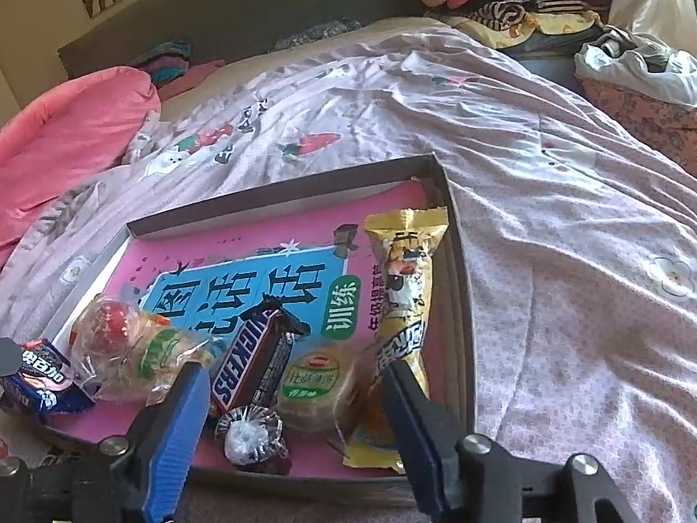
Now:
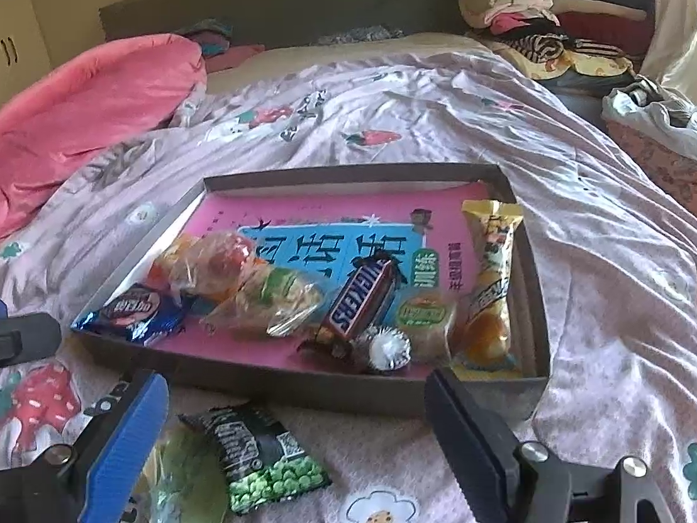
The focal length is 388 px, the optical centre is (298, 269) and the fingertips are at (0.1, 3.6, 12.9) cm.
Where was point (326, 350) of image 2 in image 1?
[211, 425]
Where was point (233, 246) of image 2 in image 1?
[105, 315]
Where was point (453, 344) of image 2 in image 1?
[353, 416]
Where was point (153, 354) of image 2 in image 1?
[58, 435]
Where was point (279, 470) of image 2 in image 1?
out of view
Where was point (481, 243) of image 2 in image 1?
[384, 275]
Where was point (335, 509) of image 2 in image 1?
out of view
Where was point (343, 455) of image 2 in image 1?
out of view
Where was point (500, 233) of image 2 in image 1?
[407, 258]
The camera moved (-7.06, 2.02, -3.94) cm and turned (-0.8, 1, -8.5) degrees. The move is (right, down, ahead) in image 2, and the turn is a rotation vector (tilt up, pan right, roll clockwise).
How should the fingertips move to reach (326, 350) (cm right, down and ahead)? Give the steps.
In image 1: (211, 425)
Lens distortion: small
Without the rotation = (211, 425) rotated by (0.8, -1, 8.5) degrees = (183, 404)
Disparity in x = 183 - 326 = -143 px
Pixels from centre = 183 - 298 = -115 px
Depth = (focal length * move right - pixels from centre * move ahead) / disparity = (388 * (-7.06) - (-115) * (-3.94)) / (-143) = (-2739.28 - 453.1) / (-143) = -3192.38 / (-143) = 22.3 cm
Right of the camera = (x - centre x) * depth / focal length = (326 - 298) * 22.3 / 388 = 1.6 cm
Down from the camera = (y - centre y) * depth / focal length = (350 - 269) * 22.3 / 388 = 4.7 cm
From the fingertips = (right, down, depth) - fingertips = (1.6, 4.7, 22.3) - (0.1, 3.6, 12.9) = (1.5, 1.1, 9.4) cm
Between the fingers? no
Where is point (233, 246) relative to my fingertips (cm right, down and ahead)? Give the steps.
In image 1: (105, 315)
Lens distortion: too large to triangulate
Estimated depth: about 24.2 cm
Right of the camera = (x - centre x) * depth / focal length = (233 - 298) * 24.2 / 388 = -4.1 cm
Down from the camera = (y - centre y) * depth / focal length = (246 - 269) * 24.2 / 388 = -1.4 cm
From the fingertips = (right, down, depth) - fingertips = (-4.1, -1.4, 24.2) - (0.1, 3.6, 12.9) = (-4.2, -5.0, 11.3) cm
Between the fingers? no
